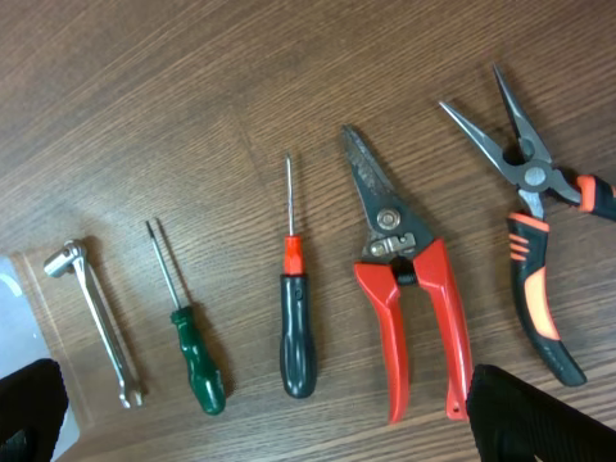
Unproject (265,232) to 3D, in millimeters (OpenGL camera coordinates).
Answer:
(-28, -1, -266)

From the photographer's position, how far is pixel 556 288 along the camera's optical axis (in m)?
0.232

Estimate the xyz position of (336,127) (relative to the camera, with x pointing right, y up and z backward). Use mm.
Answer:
(17, 61, -251)

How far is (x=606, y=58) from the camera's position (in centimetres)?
21.9

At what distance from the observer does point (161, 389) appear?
0.293 m

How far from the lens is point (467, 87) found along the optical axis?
0.234m

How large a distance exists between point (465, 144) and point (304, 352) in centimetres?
14.8

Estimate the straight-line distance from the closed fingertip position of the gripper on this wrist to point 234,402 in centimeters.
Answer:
20.8

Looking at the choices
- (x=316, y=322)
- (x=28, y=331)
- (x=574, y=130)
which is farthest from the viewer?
(x=28, y=331)

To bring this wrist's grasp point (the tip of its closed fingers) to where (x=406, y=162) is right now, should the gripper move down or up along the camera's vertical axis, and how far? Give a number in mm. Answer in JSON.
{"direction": "up", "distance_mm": 74}

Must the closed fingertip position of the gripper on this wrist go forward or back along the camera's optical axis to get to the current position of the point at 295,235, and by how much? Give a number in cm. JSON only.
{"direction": "forward", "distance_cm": 16.5}

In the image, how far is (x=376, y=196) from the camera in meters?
0.239

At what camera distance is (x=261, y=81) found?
25.8 centimetres

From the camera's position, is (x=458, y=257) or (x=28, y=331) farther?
(x=28, y=331)

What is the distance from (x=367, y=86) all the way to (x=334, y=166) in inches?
1.93

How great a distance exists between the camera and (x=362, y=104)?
246mm

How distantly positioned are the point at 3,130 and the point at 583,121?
39.2cm

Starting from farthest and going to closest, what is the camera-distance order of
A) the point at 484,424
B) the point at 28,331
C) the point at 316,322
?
1. the point at 28,331
2. the point at 316,322
3. the point at 484,424

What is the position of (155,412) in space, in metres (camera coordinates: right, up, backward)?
(-0.112, -0.134, -0.295)

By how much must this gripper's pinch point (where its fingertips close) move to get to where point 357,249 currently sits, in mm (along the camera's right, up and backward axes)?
(39, 23, -159)

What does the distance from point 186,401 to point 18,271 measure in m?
0.175

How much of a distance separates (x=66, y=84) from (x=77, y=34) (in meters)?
0.037

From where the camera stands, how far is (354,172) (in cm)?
24.2

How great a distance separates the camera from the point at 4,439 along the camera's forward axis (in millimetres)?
69

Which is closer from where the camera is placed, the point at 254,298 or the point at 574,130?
the point at 574,130

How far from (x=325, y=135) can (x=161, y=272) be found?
147 mm

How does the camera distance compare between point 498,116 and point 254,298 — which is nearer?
point 498,116
